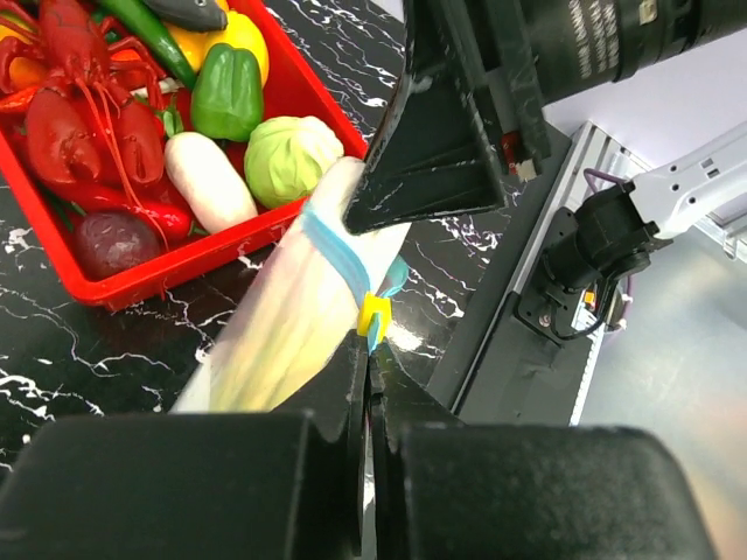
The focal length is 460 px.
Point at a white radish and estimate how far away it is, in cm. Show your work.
Location: (203, 174)
Endpoints: (183, 197), (231, 165)
Span in pixels = √((231 - 183)² + (197 - 165)²) = 58 px
Physical span ≈ 5.3 cm
Depth = focal length · physical span / span in pixels = 460 · 5.3 / 58 = 42.0 cm
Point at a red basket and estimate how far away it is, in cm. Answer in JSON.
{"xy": [294, 90], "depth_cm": 49.4}
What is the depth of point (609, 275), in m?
0.477
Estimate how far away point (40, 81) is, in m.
0.400
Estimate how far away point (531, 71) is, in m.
0.163
